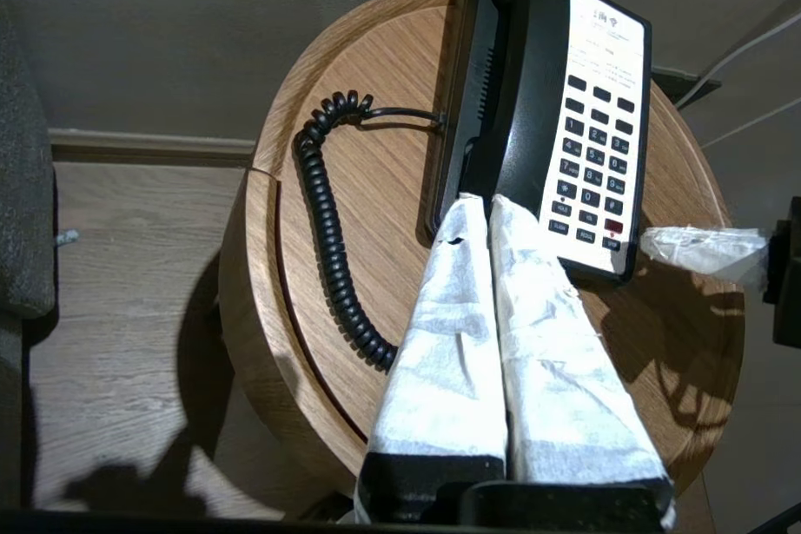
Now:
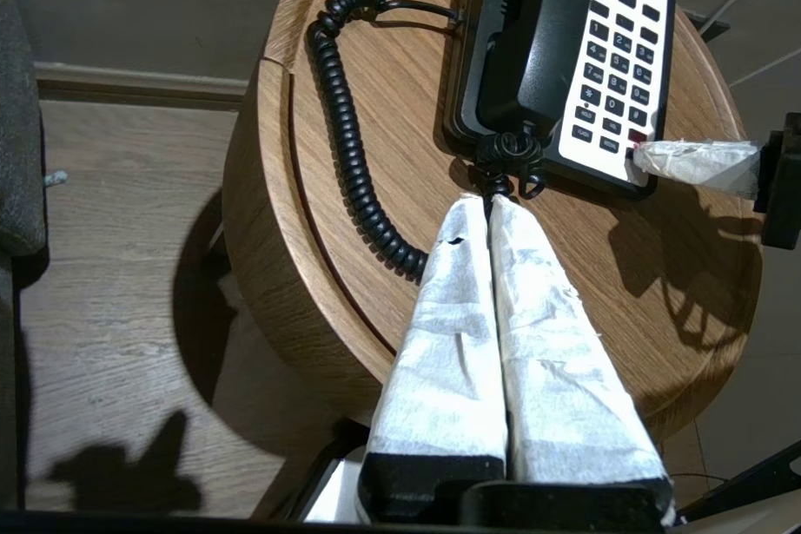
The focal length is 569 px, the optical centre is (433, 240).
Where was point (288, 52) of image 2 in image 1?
[276, 161]
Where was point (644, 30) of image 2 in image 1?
[619, 122]
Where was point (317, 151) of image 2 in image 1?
[302, 254]
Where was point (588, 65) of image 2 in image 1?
[564, 161]
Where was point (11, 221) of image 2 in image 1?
[21, 294]
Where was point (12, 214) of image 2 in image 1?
[22, 288]
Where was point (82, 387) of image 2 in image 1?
[86, 443]
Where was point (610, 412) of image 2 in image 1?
on the gripper
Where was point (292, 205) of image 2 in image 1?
[276, 309]
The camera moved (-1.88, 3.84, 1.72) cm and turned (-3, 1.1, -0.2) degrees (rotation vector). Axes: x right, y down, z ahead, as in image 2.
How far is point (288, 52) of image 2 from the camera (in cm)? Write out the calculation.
In image 1: (276, 161)
Lens distortion: small
Corrected for the turn = (276, 161) rotated by (3, -1.1, 0.2) degrees = (263, 129)
Parallax in y = 129 - 52 = 77 px
Pixels from centre = 129 - 240 = -111 px
Depth = (focal length · move down - pixels from centre · move ahead) / parallax = (569 · 3.84 - (-111) · 1.72) / 77 = (2184.96 - (-190.92)) / 77 = 2375.88 / 77 = 30.9 cm
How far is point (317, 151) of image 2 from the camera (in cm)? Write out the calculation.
In image 1: (302, 254)
Lens distortion: small
Corrected for the turn = (302, 254) rotated by (3, -1.1, 0.2) degrees = (290, 224)
Parallax in y = 224 - 151 = 73 px
Pixels from centre = 224 - 240 = -16 px
Depth = (focal length · move down - pixels from centre · move ahead) / parallax = (569 · 3.84 - (-16) · 1.72) / 73 = (2184.96 - (-27.52)) / 73 = 2212.48 / 73 = 30.3 cm
